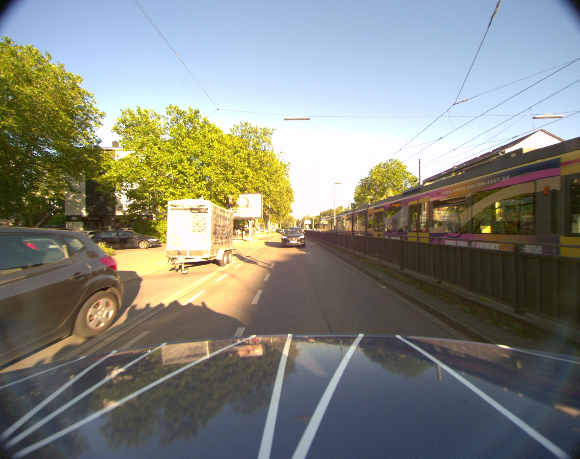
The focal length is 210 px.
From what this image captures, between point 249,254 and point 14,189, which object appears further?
point 14,189

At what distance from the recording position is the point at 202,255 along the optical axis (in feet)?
24.8

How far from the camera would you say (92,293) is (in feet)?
10.0

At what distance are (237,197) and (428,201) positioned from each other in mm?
16551

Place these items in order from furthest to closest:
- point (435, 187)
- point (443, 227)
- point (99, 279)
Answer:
point (435, 187)
point (443, 227)
point (99, 279)

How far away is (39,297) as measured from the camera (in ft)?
7.94

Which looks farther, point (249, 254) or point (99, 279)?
point (249, 254)

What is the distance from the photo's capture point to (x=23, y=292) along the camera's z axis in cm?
229

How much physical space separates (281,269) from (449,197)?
6621 millimetres

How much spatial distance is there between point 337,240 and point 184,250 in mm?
8900

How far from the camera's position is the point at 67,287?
108 inches

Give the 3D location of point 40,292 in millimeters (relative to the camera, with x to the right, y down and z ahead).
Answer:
(-2899, 733, 2443)

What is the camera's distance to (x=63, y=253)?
2868mm

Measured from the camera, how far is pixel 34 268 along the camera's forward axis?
9.64 feet

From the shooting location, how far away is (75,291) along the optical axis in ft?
9.26

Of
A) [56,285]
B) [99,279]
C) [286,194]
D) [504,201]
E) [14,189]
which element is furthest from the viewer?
[286,194]

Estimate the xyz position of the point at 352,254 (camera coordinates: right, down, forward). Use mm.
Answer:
(3004, 1193, 10129)

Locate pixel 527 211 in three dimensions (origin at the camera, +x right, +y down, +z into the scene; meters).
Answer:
(5.52, -0.41, 4.86)

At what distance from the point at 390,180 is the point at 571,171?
43.4 meters

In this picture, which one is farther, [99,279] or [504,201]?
[504,201]

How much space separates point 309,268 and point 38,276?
7.20 meters

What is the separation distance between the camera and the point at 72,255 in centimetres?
294

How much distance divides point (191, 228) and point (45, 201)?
26.7 metres
